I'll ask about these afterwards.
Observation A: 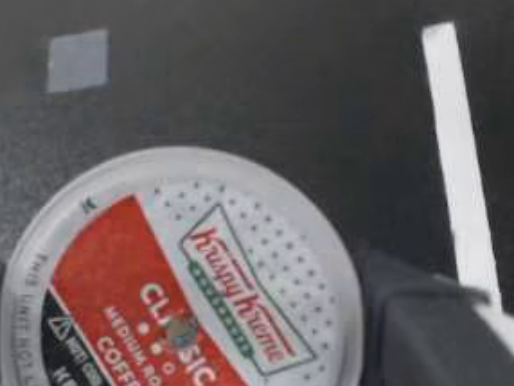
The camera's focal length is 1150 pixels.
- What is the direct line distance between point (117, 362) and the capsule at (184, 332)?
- 0.8 centimetres.
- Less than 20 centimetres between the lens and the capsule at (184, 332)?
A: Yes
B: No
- A
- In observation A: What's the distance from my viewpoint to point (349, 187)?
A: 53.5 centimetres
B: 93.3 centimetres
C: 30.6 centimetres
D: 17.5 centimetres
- C
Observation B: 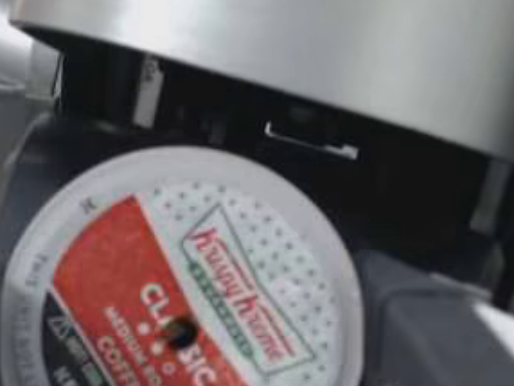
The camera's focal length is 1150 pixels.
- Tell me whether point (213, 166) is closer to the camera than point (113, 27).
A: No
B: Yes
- B
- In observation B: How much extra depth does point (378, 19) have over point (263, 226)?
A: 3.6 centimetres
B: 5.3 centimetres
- B
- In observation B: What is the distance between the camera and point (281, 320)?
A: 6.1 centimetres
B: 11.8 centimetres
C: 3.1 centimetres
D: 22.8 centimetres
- B
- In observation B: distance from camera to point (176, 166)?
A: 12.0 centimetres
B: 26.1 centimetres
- A
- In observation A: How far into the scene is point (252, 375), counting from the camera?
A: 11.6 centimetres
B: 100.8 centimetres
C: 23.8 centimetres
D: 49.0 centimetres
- A
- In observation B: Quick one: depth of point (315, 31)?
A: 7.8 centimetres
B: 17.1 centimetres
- B
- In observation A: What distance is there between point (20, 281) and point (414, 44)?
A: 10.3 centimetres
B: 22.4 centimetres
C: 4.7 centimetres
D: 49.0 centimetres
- B
